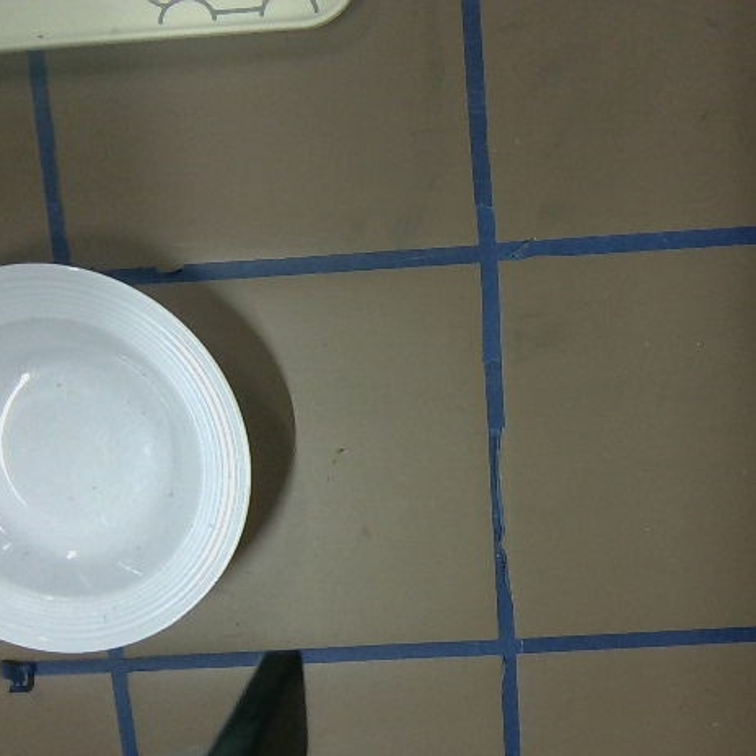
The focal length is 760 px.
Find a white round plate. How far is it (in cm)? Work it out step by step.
Pixel: (80, 457)
Edge pixels: (100, 274), (100, 650)
Apparent size = 650 - 274 = 376 px
True size ≈ 21.8 cm
Depth = focal length · true size / apparent size = 760 · 21.8 / 376 = 44.1 cm
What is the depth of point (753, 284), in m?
0.43
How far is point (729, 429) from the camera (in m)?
0.45
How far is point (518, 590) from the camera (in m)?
0.46
